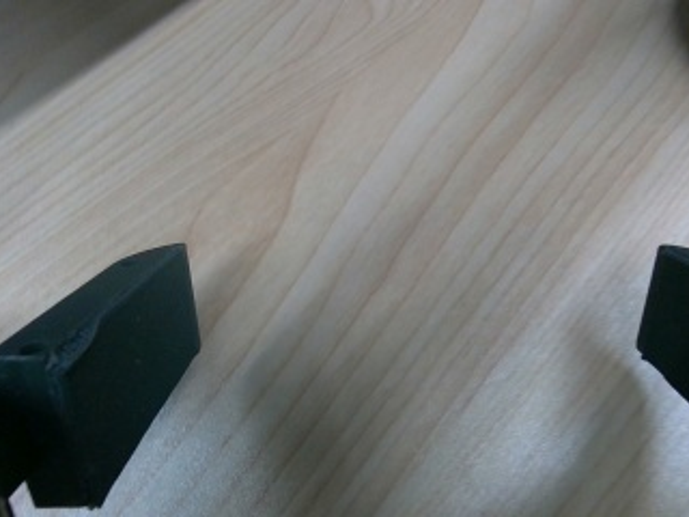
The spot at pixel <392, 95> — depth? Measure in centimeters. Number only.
17.5

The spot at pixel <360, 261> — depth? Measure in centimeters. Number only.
15.2

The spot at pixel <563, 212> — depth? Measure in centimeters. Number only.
14.6

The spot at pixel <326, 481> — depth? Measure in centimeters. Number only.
12.7

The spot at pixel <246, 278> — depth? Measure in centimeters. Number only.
15.6

